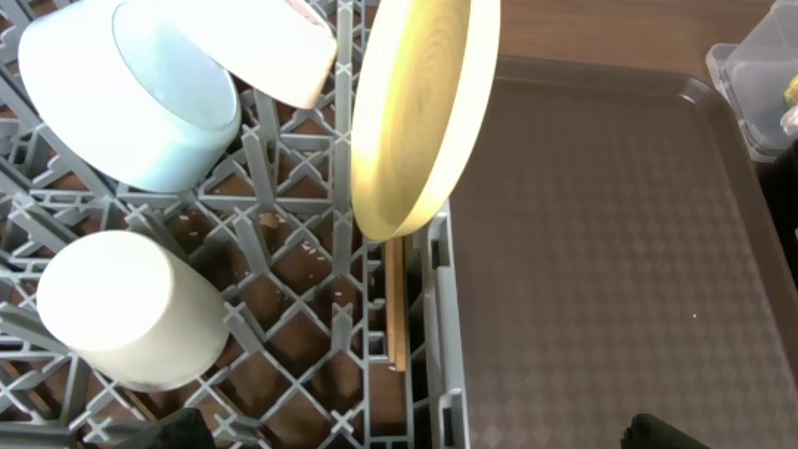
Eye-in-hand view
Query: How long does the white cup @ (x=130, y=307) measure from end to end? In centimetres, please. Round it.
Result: Around 10 centimetres
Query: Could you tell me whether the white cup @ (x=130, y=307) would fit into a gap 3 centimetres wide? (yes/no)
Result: No
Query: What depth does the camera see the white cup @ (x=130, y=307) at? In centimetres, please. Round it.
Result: Around 22 centimetres
